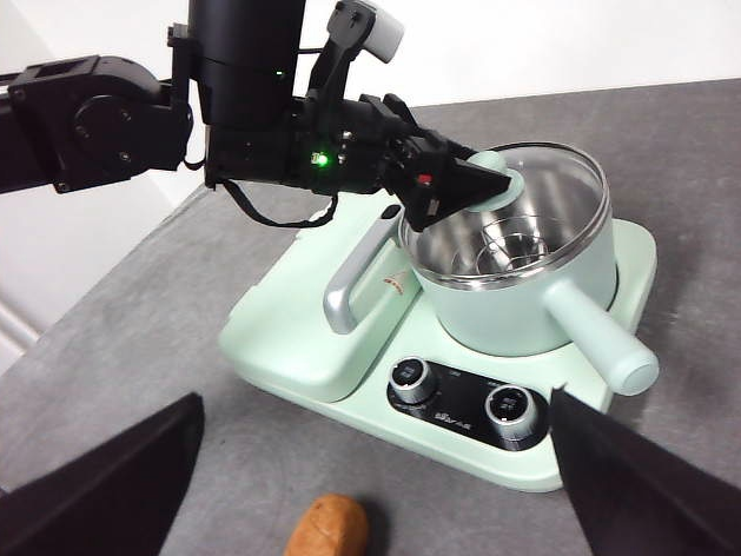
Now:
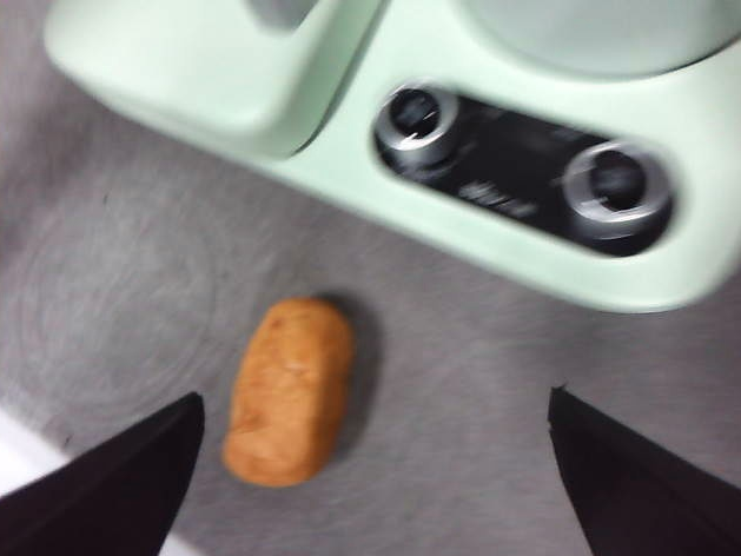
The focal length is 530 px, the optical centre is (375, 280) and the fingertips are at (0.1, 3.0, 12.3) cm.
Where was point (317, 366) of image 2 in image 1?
[340, 532]
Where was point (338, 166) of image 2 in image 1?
[367, 406]
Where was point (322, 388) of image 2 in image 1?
[341, 547]
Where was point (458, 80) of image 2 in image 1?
[434, 355]
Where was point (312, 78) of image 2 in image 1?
[358, 355]
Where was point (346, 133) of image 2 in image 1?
[374, 386]
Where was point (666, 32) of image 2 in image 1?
[533, 335]
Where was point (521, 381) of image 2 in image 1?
out of view
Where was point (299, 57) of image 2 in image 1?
[352, 344]
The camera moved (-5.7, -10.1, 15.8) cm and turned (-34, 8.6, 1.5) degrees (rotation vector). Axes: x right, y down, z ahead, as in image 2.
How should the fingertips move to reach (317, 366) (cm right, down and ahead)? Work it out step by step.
Match in image 1: (340, 532)
Lens distortion: small
With the camera's turn undone = (340, 532) rotated by (34, -8.6, -1.5) degrees = (265, 203)
Parallax in y = 203 - 366 = -163 px
Pixels from centre = 203 - 280 = -77 px
Depth = (focal length * move down - pixels from centre * move ahead) / parallax = (530 * (-10.1) - (-77) * 15.8) / (-163) = (-5353 - (-1216.6)) / (-163) = -4136.4 / (-163) = 25.4 cm
Right of the camera = (x - centre x) * depth / focal length = (317 - 375) * 25.4 / 530 = -2.8 cm
Down from the camera = (y - centre y) * depth / focal length = (366 - 280) * 25.4 / 530 = 4.1 cm
From the fingertips = (right, down, depth) - fingertips = (-2.8, 4.1, 25.4) - (0.1, 3.0, 12.3) = (-2.9, 1.1, 13.1) cm
Between the fingers? no
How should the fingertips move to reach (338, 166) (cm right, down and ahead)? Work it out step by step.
Match in image 1: (367, 406)
Lens distortion: small
With the camera's turn undone = (367, 406) rotated by (34, -8.6, -1.5) degrees = (281, 81)
Parallax in y = 81 - 166 = -85 px
Pixels from centre = 81 - 280 = -199 px
Depth = (focal length * move down - pixels from centre * move ahead) / parallax = (530 * (-10.1) - (-199) * 15.8) / (-85) = (-5353 - (-3144.2)) / (-85) = -2208.8 / (-85) = 26.0 cm
Right of the camera = (x - centre x) * depth / focal length = (338 - 375) * 26.0 / 530 = -1.8 cm
Down from the camera = (y - centre y) * depth / focal length = (166 - 280) * 26.0 / 530 = -5.6 cm
From the fingertips = (right, down, depth) - fingertips = (-1.8, -5.6, 26.0) - (0.1, 3.0, 12.3) = (-1.9, -8.6, 13.7) cm
Between the fingers? no
